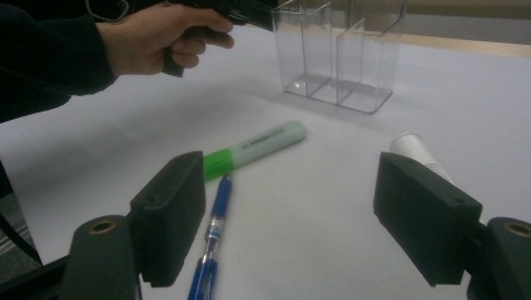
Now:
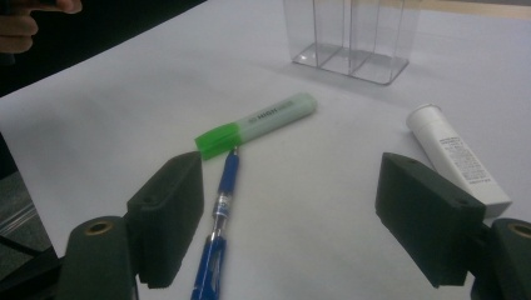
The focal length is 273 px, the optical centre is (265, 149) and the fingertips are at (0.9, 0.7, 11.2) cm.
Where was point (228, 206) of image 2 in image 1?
[220, 230]
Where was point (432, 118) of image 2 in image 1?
[413, 145]
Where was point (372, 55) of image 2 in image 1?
[358, 86]
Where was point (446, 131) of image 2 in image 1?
[425, 158]
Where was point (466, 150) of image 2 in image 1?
[443, 175]
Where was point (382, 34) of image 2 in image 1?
[366, 66]
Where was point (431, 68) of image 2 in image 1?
[413, 97]
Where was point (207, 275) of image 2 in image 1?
[198, 296]
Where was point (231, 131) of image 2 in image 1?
[224, 157]
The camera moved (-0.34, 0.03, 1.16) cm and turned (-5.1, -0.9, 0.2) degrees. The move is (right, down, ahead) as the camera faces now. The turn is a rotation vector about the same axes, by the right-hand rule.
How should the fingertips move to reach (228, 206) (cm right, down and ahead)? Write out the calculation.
Match in image 1: (220, 230)
Lens distortion: small
With the camera's turn undone = (220, 230) rotated by (5.1, 0.9, -0.2) degrees = (226, 204)
Parallax in x = 226 − 228 = -2 px, too small to triangulate
Estimated depth ≈ 20.1 cm
Right of the camera = (x − centre x) × depth / focal length = (228 − 265) × 20.1 / 273 = -2.7 cm
Down from the camera = (y − centre y) × depth / focal length = (206 − 149) × 20.1 / 273 = 4.2 cm
Offset = (right, down, depth) − fingertips = (-2.7, 4.2, 20.1) − (0.9, 0.7, 11.2) = (-3.6, 3.5, 8.9) cm
Is that point where the fingertips would close? no
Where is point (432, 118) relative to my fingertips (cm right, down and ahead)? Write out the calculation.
Match in image 1: (413, 145)
Lens distortion: small
With the camera's turn undone = (413, 145) rotated by (5.1, 0.9, -0.2) degrees = (419, 120)
Parallax in x = 419 − 432 = -13 px
Pixels from centre = 419 − 265 = 154 px
Depth = (focal length × move right − pixels from centre × move ahead) / parallax = (273 × (-0.34) − 154 × 1.16) / (-13) = (-92.82 − 178.64) / (-13) = -271.46 / (-13) = 20.9 cm
Right of the camera ≈ 12.9 cm
Down from the camera ≈ -2.5 cm
Offset = (right, down, depth) − fingertips = (12.9, -2.5, 20.9) − (0.9, 0.7, 11.2) = (12.0, -3.2, 9.7) cm
Is that point where the fingertips would close? no
